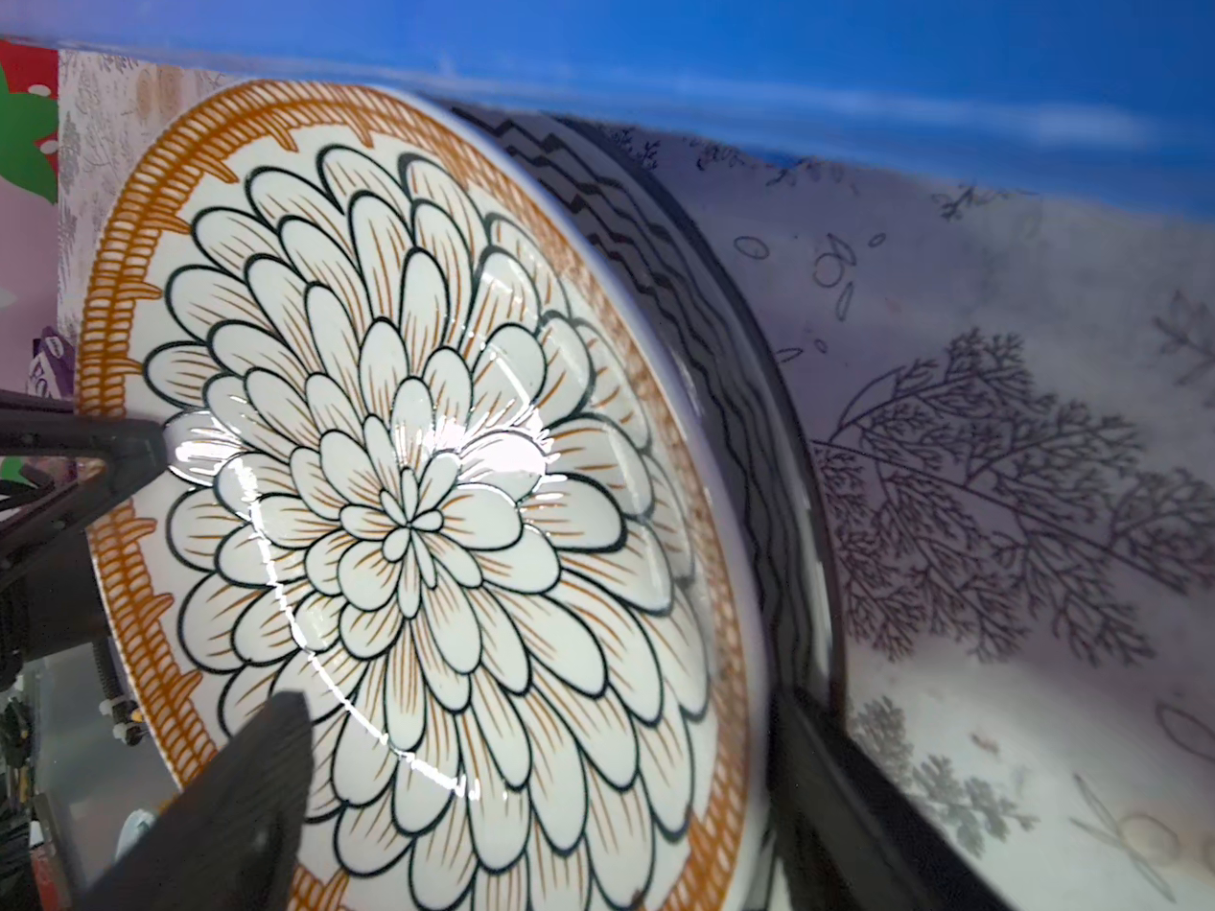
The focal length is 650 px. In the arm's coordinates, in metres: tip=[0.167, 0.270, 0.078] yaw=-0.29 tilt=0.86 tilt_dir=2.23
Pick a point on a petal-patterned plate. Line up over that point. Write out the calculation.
Petal-patterned plate: at (436, 531)
Going straight down, the gripper lands at: (688, 634)
Gap right in the picture ≈ -0.071 m
Gap up in the picture ≈ 0.008 m
Picture right, in the arm's axes = (cos(yaw), sin(yaw)) = (cos(-0.29), sin(-0.29)) = (0.958, -0.286)
Picture up, in the arm's axes = (-sin(yaw), cos(yaw)) = (0.286, 0.958)
Move = gap right × picture right + gap up × picture up = -0.071 × (0.958, -0.286) + 0.008 × (0.286, 0.958) = (-0.066, 0.028) m
Goal = tip + move = (0.167, 0.270) + (-0.066, 0.028) = (0.101, 0.298) m
Distance to move = √((-0.066)² + 0.028²) = 0.072 m
Already lined up (within 0.02 m)? 0.072 ≥ 0.02, so no
